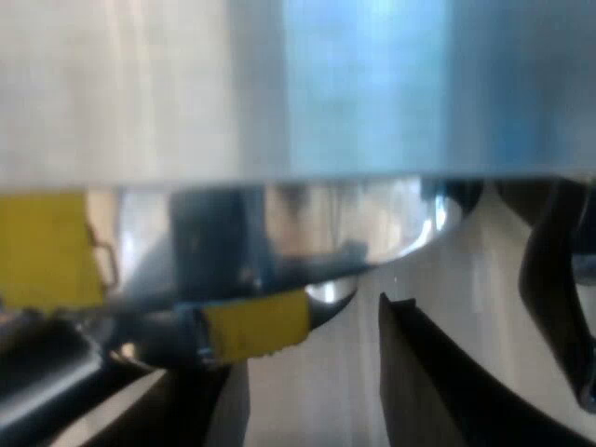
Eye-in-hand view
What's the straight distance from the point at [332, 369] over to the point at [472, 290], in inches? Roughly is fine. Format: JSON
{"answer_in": 2}
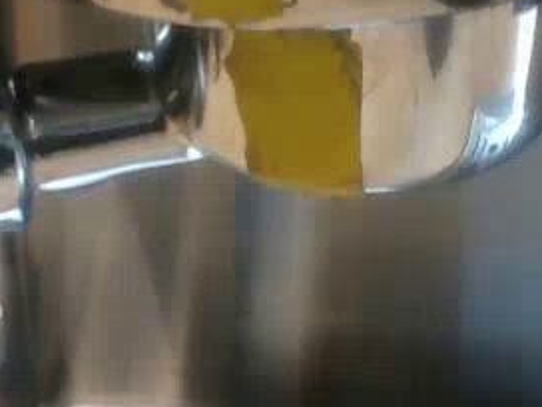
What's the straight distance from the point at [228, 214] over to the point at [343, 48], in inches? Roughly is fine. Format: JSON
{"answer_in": 4}
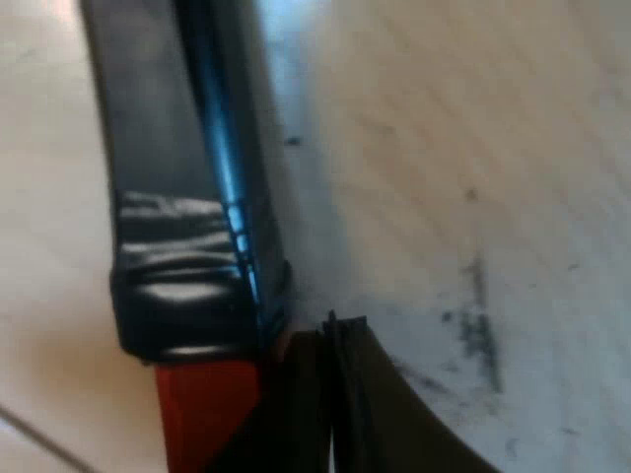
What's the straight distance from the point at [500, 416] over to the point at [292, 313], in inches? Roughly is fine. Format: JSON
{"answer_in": 2}
